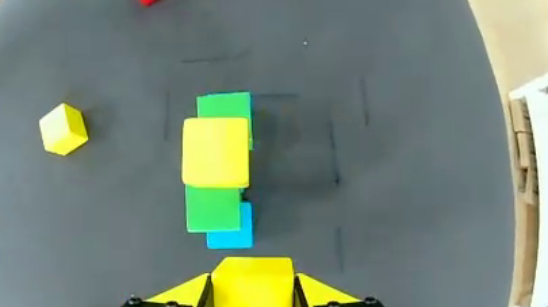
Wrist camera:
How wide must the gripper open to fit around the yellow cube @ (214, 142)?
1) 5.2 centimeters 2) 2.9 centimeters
2) 2.9 centimeters
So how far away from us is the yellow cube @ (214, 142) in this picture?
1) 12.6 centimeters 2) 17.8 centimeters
1) 12.6 centimeters
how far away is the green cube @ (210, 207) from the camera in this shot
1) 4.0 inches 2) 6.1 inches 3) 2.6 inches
2) 6.1 inches
